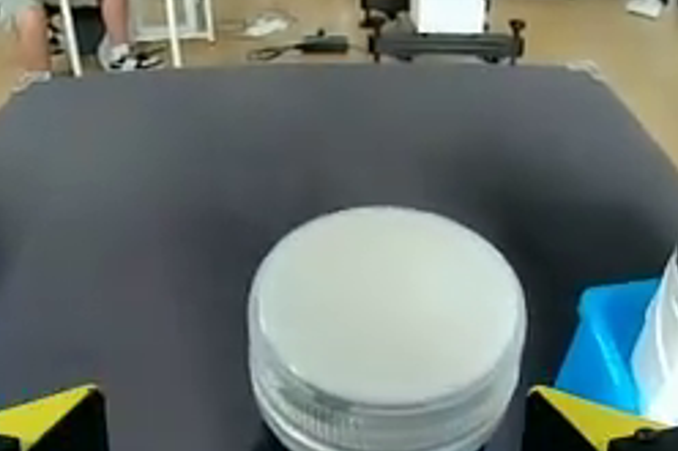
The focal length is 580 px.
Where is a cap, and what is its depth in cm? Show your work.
Location: (386, 315)
Endpoints: (250, 347), (520, 347)
Size in the image = 520 - 250 = 270 px
Physical size ≈ 3.6 cm
Distance = focal length · physical size / size in the image = 580 · 3.6 / 270 = 7.7 cm
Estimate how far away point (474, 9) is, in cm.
233.7
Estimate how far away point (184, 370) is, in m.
0.301
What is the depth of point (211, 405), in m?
0.283
